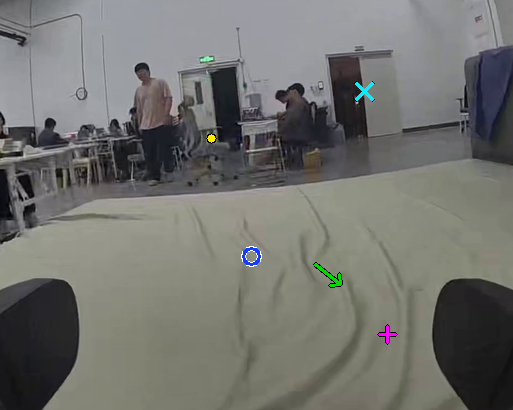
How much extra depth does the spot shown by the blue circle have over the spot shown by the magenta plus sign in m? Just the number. 0.33
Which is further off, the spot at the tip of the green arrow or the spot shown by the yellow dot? spot shown by the yellow dot
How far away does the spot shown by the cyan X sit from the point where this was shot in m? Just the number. 6.76
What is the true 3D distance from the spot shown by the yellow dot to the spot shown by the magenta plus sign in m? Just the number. 3.99
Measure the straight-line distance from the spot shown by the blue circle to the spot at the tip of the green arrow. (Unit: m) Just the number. 0.24
